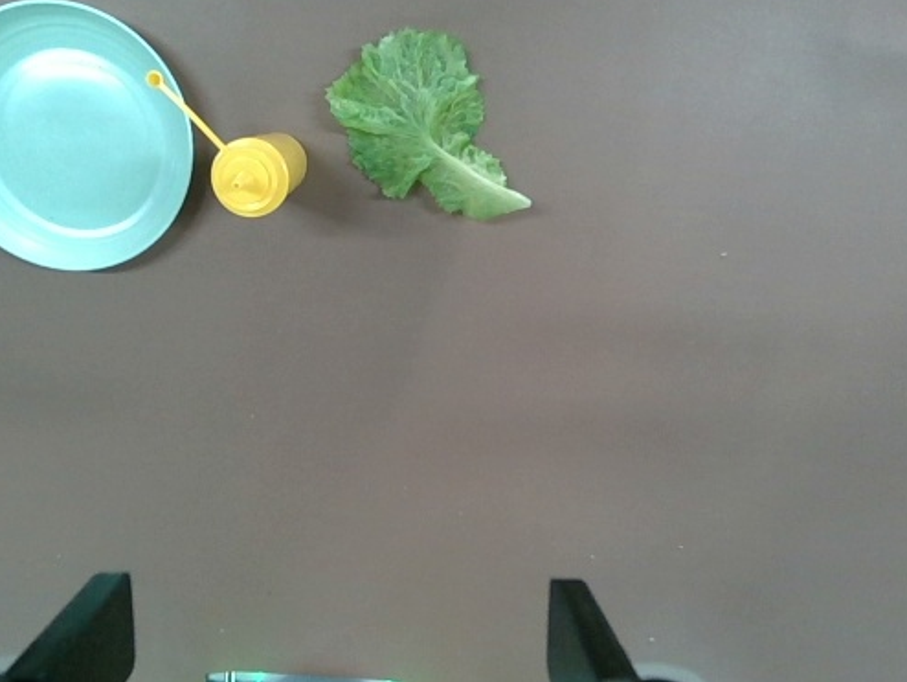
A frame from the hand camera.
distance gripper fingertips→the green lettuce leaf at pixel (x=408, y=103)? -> 443 millimetres.
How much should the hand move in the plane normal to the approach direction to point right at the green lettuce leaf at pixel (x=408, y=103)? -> 26 millimetres to the right and 191 millimetres up.
